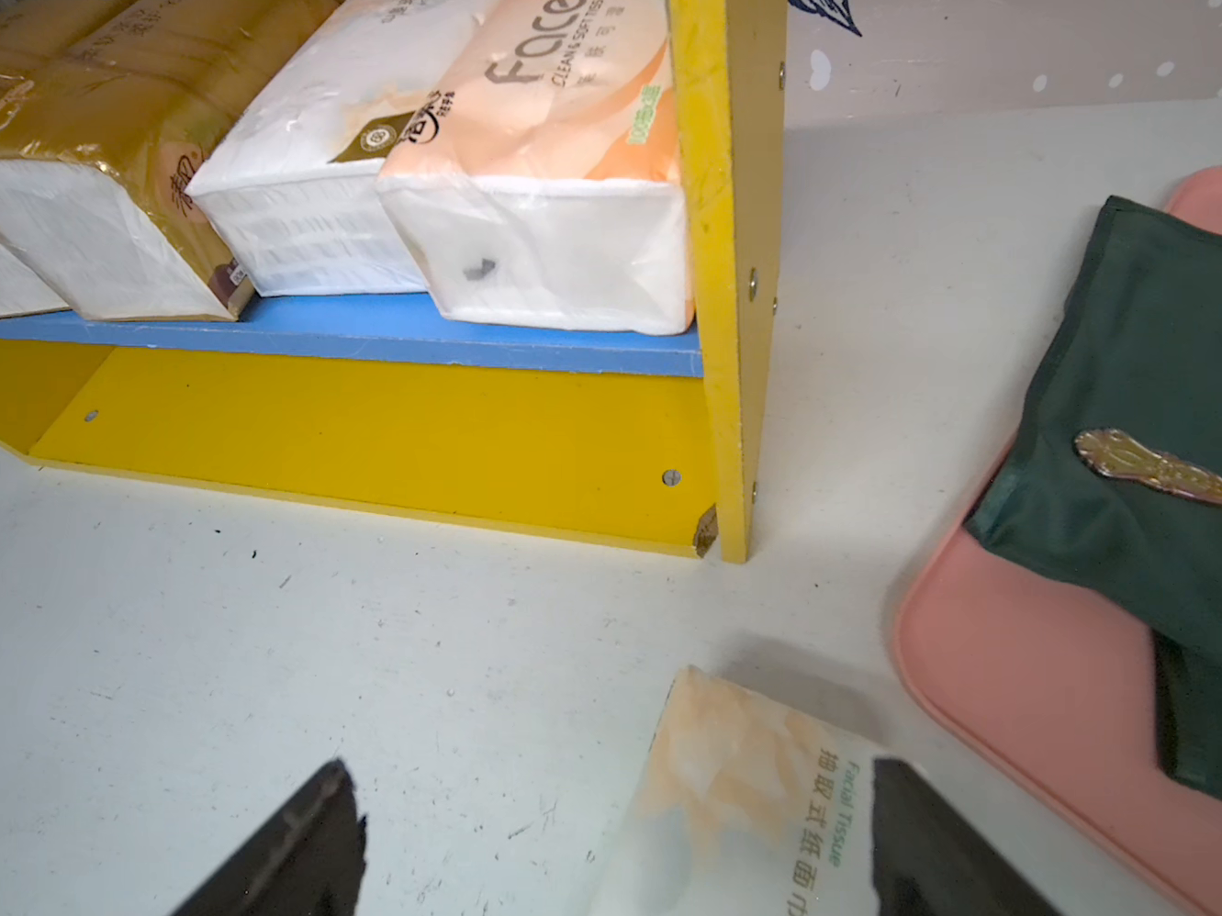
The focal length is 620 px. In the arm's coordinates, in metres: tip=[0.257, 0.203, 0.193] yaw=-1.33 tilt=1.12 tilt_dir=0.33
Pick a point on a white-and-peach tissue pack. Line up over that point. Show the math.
White-and-peach tissue pack: pixel (735, 844)
Spot straight below the gripper: (678, 868)
Gap right in the picture ≈ 0.018 m
Gap up in the picture ≈ 0.006 m
Picture right, in the arm's axes = (cos(yaw), sin(yaw)) = (cos(-1.33), sin(-1.33)) = (0.238, -0.971)
Picture up, in the arm's axes = (-sin(yaw), cos(yaw)) = (0.971, 0.238)
Move = gap right × picture right + gap up × picture up = 0.018 × (0.238, -0.971) + 0.006 × (0.971, 0.238) = (0.010, -0.016) m
Goal = tip + move = (0.257, 0.203) + (0.010, -0.016) = (0.267, 0.187) m
Distance to move = √(0.010² + (-0.016)²) = 0.019 m
Already lined up (within 0.02 m)? 0.019 < 0.02, so yes
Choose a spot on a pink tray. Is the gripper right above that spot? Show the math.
Pink tray: pixel (1011, 656)
Spot straight below the gripper: (678, 868)
Gap right in the picture ≈ 0.137 m
Gap up in the picture ≈ 0.072 m
Picture right, in the arm's axes = (cos(yaw), sin(yaw)) = (cos(-1.33), sin(-1.33)) = (0.238, -0.971)
Picture up, in the arm's axes = (-sin(yaw), cos(yaw)) = (0.971, 0.238)
Move = gap right × picture right + gap up × picture up = 0.137 × (0.238, -0.971) + 0.072 × (0.971, 0.238) = (0.103, -0.116) m
Goal = tip + move = (0.257, 0.203) + (0.103, -0.116) = (0.360, 0.087) m
Distance to move = √(0.103² + (-0.116)²) = 0.155 m
Lined up (within 0.02 m)? 0.155 ≥ 0.02, so no
